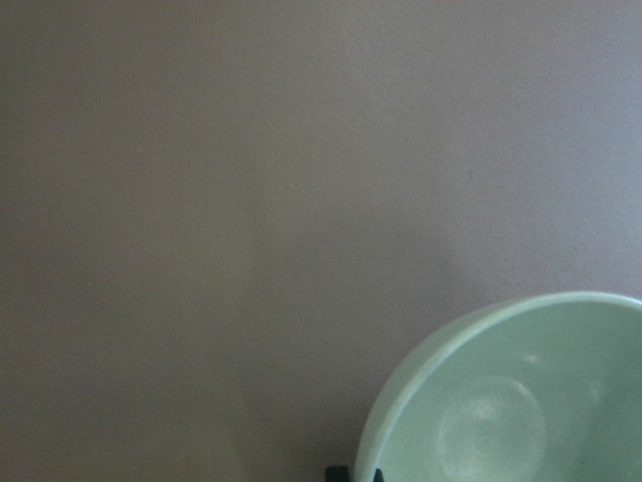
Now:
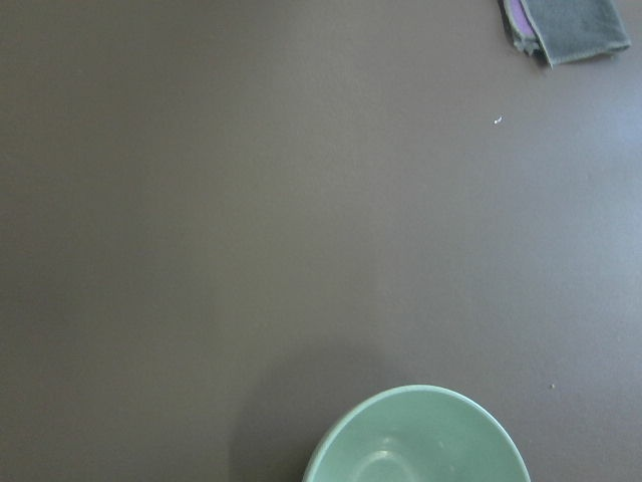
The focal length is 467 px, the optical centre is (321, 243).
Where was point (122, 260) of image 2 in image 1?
[93, 86]
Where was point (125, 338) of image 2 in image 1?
[97, 193]
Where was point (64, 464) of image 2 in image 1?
[10, 357]
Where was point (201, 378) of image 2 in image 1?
[203, 253]
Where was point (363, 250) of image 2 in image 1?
[430, 98]
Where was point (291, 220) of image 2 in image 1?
[331, 49]
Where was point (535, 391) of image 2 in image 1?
out of view
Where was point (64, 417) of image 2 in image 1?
[10, 293]
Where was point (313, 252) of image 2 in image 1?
[361, 95]
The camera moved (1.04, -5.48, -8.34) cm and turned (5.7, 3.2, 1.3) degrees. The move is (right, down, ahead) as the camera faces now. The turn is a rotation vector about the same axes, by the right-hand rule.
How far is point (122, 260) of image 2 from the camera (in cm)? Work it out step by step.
Same point in image 1: (93, 86)
Lens distortion: small
Without the rotation = (93, 86) rotated by (-5.7, -3.2, -1.3) degrees = (64, 138)
Shift in y = 138 - 260 = -122 px
Pixels from centre = 138 - 243 = -105 px
Depth = (focal length * move down - pixels from centre * move ahead) / shift = (467 * (-5.48) - (-105) * (-8.34)) / (-122) = (-2559.16 - 875.7) / (-122) = -3434.86 / (-122) = 28.2 cm
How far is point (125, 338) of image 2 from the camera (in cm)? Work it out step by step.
Same point in image 1: (97, 193)
Lens distortion: small
Without the rotation = (97, 193) rotated by (-5.7, -3.2, -1.3) degrees = (65, 244)
Shift in y = 244 - 338 = -94 px
Pixels from centre = 244 - 243 = 1 px
Depth = (focal length * move down - pixels from centre * move ahead) / shift = (467 * (-5.48) - 1 * (-8.34)) / (-94) = (-2559.16 - (-8.34)) / (-94) = -2550.82 / (-94) = 27.1 cm
